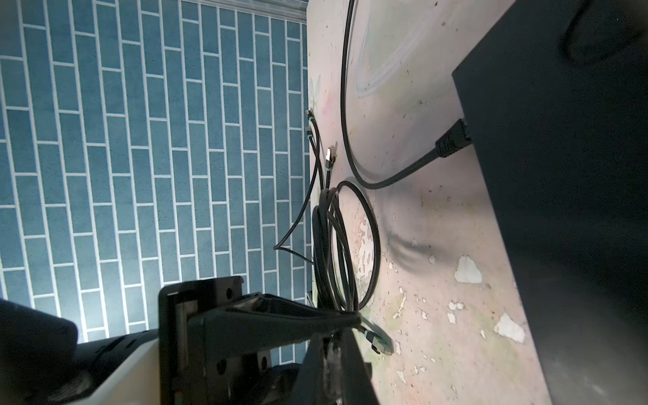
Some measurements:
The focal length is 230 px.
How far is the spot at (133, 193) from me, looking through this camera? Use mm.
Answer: Roughly 535 mm.
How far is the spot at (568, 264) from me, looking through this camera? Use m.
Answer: It's about 0.081 m away.
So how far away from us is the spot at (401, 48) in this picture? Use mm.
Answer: Roughly 206 mm.
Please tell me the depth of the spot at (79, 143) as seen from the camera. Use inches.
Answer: Close to 19.6 in.
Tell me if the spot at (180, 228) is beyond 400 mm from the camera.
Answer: yes
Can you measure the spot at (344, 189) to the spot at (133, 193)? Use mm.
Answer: Best guess: 516 mm.
